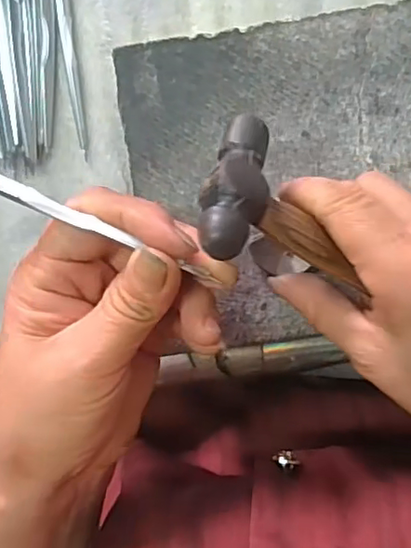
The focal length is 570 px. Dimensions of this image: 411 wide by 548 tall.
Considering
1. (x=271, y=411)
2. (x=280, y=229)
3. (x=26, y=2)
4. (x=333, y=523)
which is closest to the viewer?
(x=280, y=229)

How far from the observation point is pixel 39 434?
0.211 metres

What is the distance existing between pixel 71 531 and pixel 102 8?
0.267 m

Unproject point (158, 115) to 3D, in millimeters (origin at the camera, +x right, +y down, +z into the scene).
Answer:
(-21, -75, 267)

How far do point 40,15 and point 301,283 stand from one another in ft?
0.688

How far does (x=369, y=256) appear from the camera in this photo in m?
0.200

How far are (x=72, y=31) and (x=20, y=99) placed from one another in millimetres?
47

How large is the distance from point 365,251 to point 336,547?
11.9cm

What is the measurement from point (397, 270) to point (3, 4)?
0.257 meters

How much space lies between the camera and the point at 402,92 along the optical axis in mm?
254

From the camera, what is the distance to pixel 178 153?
0.887ft

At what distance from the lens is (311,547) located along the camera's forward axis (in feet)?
0.737

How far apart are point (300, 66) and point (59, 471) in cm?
20.0

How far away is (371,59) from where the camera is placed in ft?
0.828

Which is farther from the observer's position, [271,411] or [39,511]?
[271,411]

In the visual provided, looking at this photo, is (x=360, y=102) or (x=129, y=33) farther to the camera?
(x=129, y=33)

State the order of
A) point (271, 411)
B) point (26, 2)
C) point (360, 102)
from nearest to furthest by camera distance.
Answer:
point (360, 102), point (26, 2), point (271, 411)

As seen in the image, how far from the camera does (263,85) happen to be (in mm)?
260

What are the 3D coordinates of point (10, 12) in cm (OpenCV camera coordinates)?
(-10.5, -14.2, 31.5)

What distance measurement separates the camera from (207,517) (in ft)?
0.798

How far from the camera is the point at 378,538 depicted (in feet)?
0.727

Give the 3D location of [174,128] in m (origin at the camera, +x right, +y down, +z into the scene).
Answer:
(-0.014, -0.069, 0.268)
